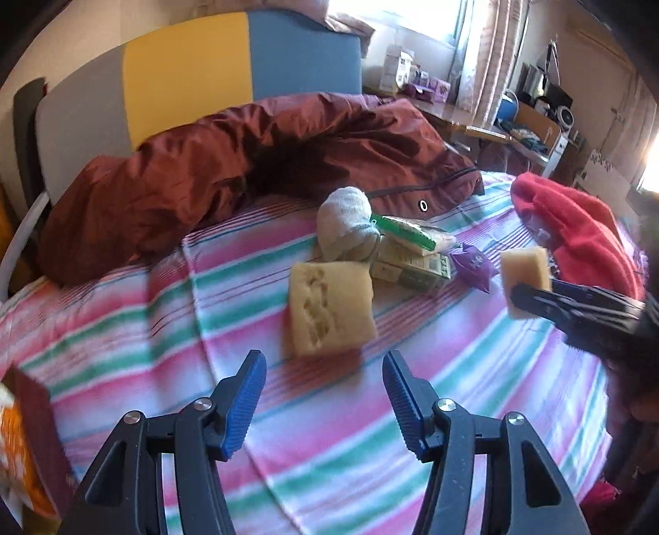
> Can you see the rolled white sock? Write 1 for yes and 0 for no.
1
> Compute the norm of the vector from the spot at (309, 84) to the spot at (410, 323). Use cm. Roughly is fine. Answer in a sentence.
I get 76 cm.
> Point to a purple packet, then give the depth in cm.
(474, 266), 22 cm
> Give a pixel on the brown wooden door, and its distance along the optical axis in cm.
There isn't a brown wooden door in this view.
